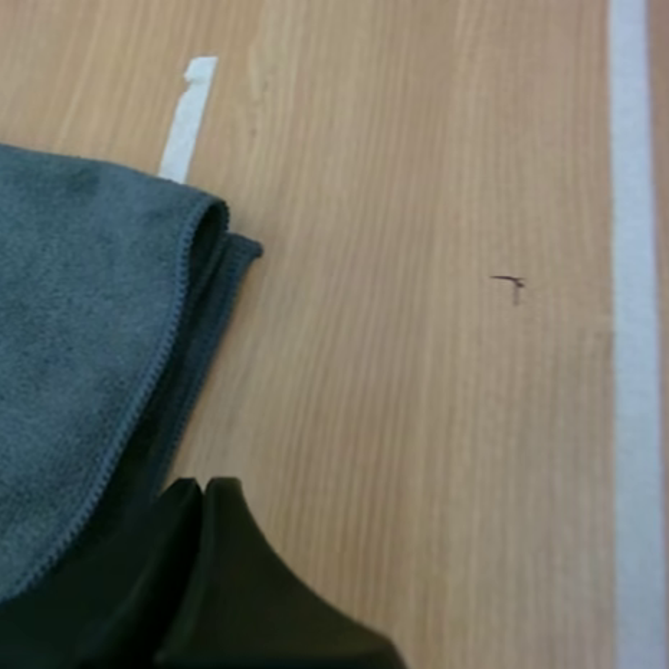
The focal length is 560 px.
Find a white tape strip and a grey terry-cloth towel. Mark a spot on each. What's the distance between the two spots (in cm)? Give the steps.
White tape strip: pixel (640, 561), depth ≈ 14.9 cm
Grey terry-cloth towel: pixel (16, 308), depth ≈ 19.5 cm
Difference in the image plane ≈ 20.2 cm
Depth difference = 19.5 - 14.9 = 4.6 cm
Distance = √(difference in the image plane² + depth difference²) = √(20.2² + 4.6²) = 20.7 cm
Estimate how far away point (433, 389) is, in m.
0.174
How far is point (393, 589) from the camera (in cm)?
15.9
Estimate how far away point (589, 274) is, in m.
0.175
